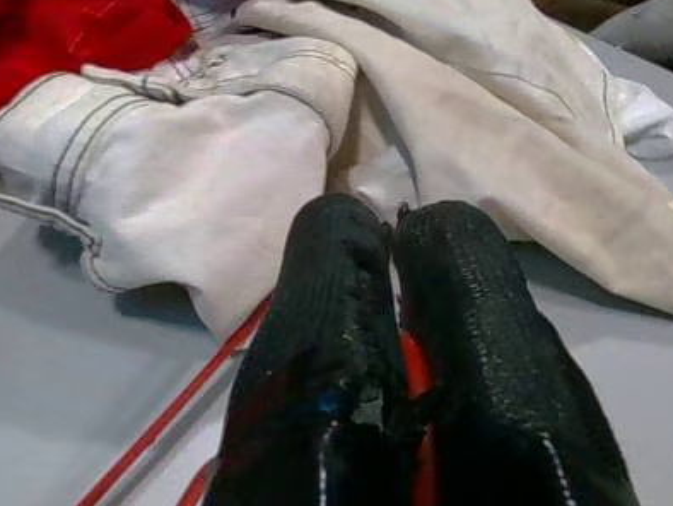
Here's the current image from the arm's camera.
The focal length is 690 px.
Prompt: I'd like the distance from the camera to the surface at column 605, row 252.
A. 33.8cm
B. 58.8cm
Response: A

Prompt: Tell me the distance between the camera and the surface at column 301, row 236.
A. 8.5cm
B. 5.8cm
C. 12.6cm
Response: A

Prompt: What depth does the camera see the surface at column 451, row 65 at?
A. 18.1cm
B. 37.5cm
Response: B

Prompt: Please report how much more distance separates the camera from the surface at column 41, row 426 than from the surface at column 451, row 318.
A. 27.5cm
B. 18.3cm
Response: B

